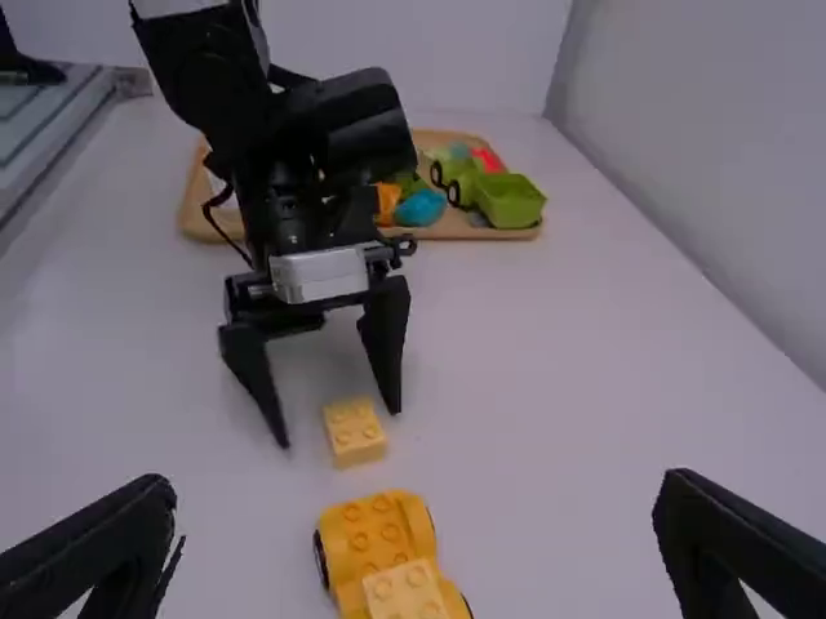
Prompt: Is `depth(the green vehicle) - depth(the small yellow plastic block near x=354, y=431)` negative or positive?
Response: positive

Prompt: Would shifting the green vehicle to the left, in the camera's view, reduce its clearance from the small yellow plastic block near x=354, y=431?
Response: yes

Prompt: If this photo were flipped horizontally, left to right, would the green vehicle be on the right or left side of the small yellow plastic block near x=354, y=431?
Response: left

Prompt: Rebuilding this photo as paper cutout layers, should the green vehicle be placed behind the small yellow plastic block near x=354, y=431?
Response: yes

